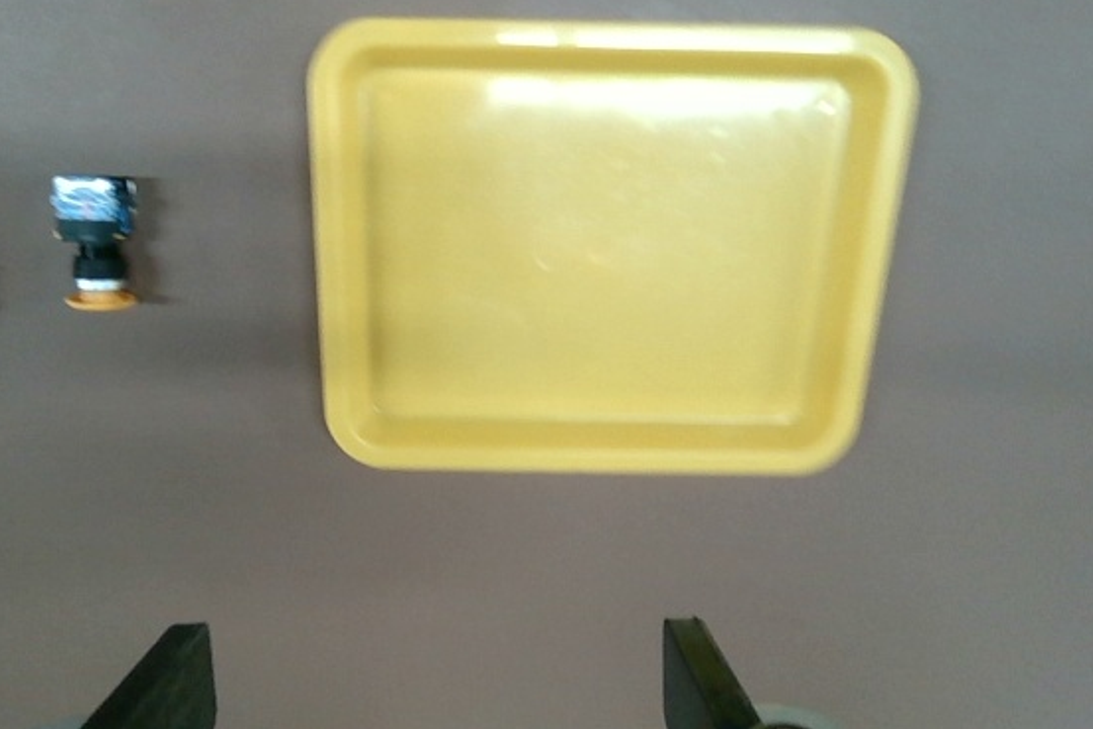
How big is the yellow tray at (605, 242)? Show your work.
Physical size ≈ 33.7 cm
Edges: (316, 242), (889, 251)
Apparent size = √((889 - 316)² + (251 - 242)²) = 573 px
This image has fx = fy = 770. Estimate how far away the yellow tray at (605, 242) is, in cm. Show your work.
Depth = focal length · physical size / apparent size = 770 · 33.7 / 573 = 45.3 cm
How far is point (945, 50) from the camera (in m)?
0.432
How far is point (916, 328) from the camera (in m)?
0.482
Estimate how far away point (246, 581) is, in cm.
54.4
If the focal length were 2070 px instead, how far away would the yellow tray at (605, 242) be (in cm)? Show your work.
Depth = focal length · physical size / apparent size = 2070 · 33.7 / 573 = 121.7 cm
